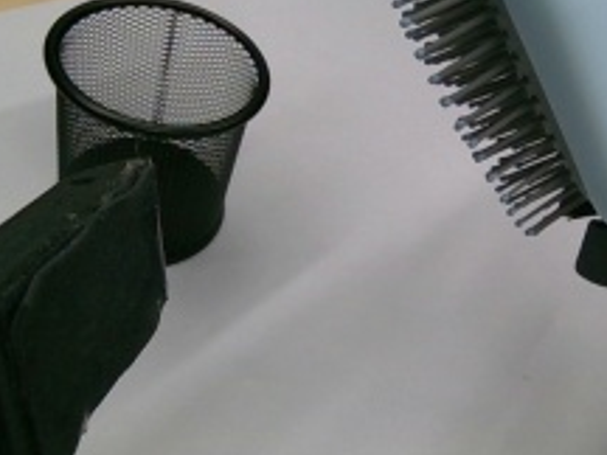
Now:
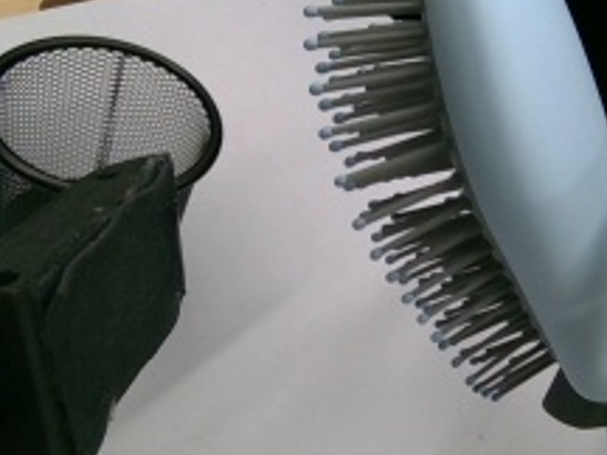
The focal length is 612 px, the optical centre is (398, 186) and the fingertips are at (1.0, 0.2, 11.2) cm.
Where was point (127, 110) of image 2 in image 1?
[181, 63]
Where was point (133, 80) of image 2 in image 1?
[185, 36]
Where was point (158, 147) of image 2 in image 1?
[211, 93]
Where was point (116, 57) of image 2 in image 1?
[169, 15]
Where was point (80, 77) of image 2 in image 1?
[137, 34]
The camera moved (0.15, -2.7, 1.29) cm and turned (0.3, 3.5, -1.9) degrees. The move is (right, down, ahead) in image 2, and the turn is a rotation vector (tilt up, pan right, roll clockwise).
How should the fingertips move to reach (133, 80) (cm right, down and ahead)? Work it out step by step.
Same point in image 1: (185, 36)
Lens distortion: small
Corrected for the turn = (185, 36) rotated by (-0.3, -3.5, 1.9) degrees = (148, 28)
Shift in y = 28 - 80 = -52 px
Pixels from centre = 28 - 186 = -158 px
Depth = (focal length * move down - pixels from centre * move ahead) / shift = (612 * (-2.7) - (-158) * 1.29) / (-52) = (-1652.4 - (-203.82)) / (-52) = -1448.58 / (-52) = 27.9 cm
Right of the camera = (x - centre x) * depth / focal length = (133 - 398) * 27.9 / 612 = -12.1 cm
Down from the camera = (y - centre y) * depth / focal length = (80 - 186) * 27.9 / 612 = -4.8 cm
Offset = (right, down, depth) - fingertips = (-12.1, -4.8, 27.9) - (1.0, 0.2, 11.2) = (-13.1, -5.0, 16.7) cm
Between the fingers? no
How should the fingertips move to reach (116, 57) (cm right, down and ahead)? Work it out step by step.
Same point in image 1: (169, 15)
Lens distortion: small
Corrected for the turn = (169, 15) rotated by (-0.3, -3.5, 1.9) degrees = (132, 6)
Shift in y = 6 - 57 = -51 px
Pixels from centre = 6 - 186 = -180 px
Depth = (focal length * move down - pixels from centre * move ahead) / shift = (612 * (-2.7) - (-180) * 1.29) / (-51) = (-1652.4 - (-232.2)) / (-51) = -1420.2 / (-51) = 27.8 cm
Right of the camera = (x - centre x) * depth / focal length = (116 - 398) * 27.8 / 612 = -12.8 cm
Down from the camera = (y - centre y) * depth / focal length = (57 - 186) * 27.8 / 612 = -5.9 cm
Offset = (right, down, depth) - fingertips = (-12.8, -5.9, 27.8) - (1.0, 0.2, 11.2) = (-13.8, -6.1, 16.6) cm
Between the fingers? no
